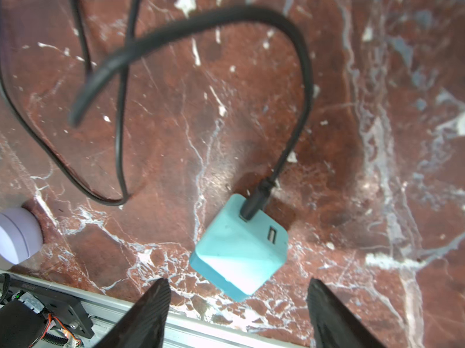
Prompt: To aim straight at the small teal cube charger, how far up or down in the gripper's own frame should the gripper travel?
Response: Up by 1.2 centimeters.

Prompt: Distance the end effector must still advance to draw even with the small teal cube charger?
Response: Approx. 0.7 centimeters.

